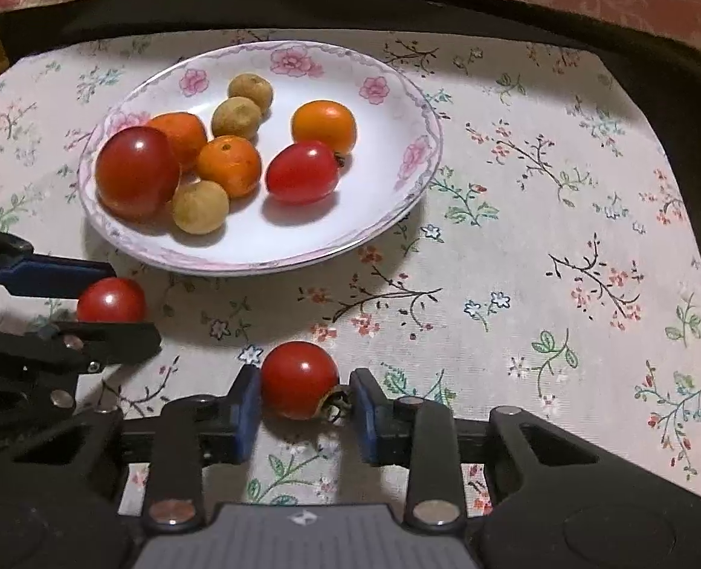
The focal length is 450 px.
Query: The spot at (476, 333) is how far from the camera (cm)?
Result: 18.6 centimeters
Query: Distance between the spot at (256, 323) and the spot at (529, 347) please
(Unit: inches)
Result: 4.6 inches
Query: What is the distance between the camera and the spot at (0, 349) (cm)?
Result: 10.0 centimeters
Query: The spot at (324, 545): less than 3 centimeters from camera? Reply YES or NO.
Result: NO
